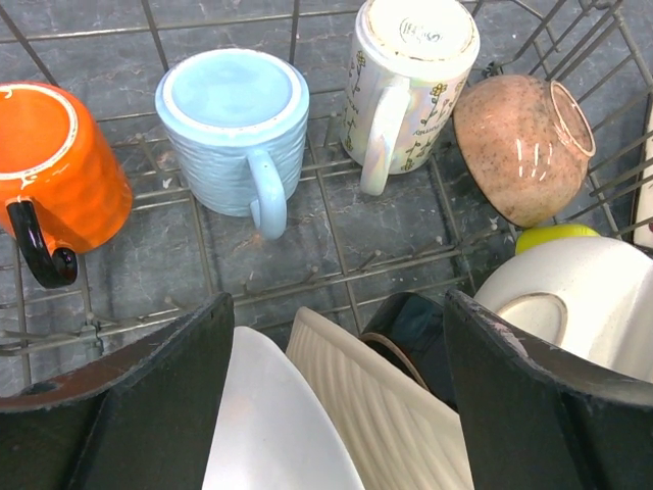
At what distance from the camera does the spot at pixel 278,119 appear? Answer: ~0.286 m
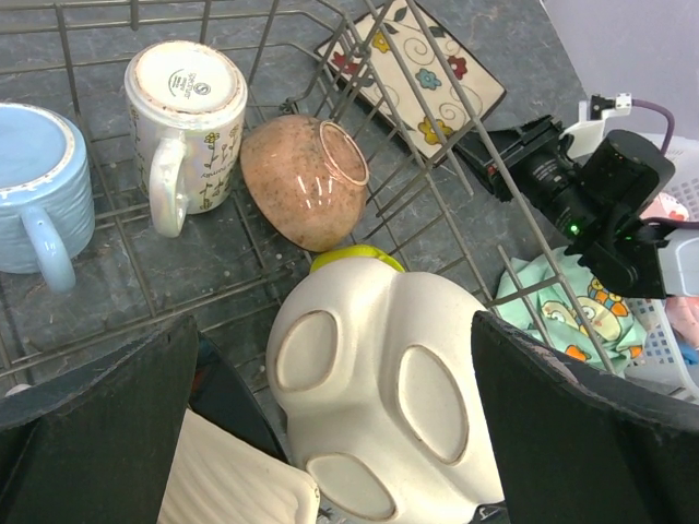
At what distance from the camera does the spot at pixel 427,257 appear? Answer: ~0.573 m
